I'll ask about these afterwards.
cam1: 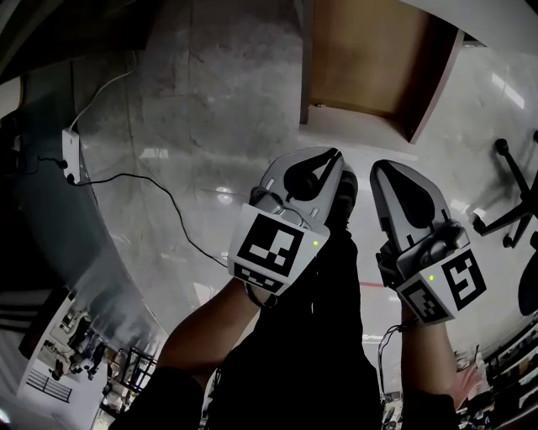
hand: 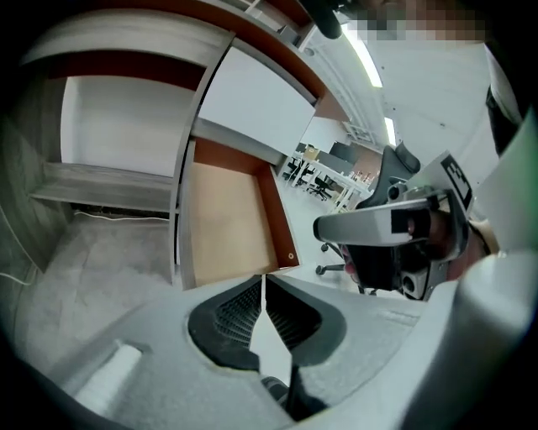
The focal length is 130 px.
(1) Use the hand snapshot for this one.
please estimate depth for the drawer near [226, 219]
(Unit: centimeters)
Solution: 22.7
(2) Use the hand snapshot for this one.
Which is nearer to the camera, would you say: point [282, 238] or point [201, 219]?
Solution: point [201, 219]
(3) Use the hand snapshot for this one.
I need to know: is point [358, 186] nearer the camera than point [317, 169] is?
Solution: Yes.
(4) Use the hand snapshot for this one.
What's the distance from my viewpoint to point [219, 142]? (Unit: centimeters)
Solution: 20.6
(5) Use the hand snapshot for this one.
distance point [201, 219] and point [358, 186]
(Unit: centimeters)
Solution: 225.3
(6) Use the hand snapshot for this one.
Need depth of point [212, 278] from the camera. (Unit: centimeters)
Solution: 17.2
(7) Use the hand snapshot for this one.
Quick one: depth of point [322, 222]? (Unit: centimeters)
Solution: 10.3
